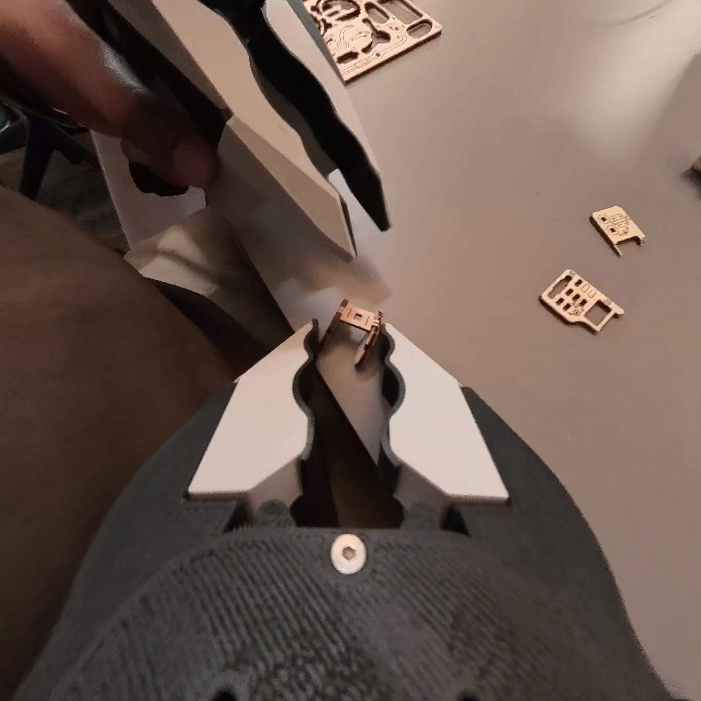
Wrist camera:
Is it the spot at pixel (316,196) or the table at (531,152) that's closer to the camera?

the spot at pixel (316,196)

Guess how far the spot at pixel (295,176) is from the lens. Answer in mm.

108 mm

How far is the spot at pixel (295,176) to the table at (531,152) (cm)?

19.2 cm

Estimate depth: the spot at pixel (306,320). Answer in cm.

16.0 cm

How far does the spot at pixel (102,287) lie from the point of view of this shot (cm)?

13.0 cm

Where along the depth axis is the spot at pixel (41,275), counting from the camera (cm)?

11.5 cm

